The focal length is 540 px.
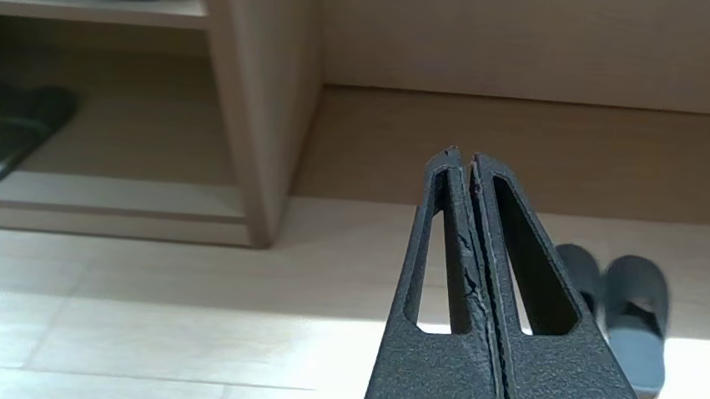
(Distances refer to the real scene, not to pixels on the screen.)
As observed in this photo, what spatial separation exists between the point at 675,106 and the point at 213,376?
1170 mm

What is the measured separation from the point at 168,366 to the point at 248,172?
0.305 m

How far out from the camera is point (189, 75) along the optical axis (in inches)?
48.77

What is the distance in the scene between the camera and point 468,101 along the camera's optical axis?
1.278 metres

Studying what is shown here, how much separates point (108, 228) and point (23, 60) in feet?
1.839

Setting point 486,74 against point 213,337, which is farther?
point 486,74

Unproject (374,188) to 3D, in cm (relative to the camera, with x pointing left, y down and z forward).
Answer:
(-4.1, -2.3, 107.5)

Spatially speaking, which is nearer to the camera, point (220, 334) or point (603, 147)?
point (220, 334)

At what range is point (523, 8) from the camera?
1.127m

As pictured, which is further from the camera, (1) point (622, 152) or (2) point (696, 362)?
(1) point (622, 152)

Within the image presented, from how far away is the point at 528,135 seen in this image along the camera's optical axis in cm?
117.8

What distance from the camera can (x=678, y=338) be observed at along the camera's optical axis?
2.649 ft

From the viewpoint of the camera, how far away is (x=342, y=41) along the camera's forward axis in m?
1.257

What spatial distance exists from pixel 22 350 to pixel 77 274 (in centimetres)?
14.0

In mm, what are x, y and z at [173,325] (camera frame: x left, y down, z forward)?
(276, 194, 876)

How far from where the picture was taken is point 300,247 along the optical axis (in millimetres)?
974

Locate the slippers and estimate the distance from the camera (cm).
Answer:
[636, 311], 81.7 cm

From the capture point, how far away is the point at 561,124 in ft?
3.953
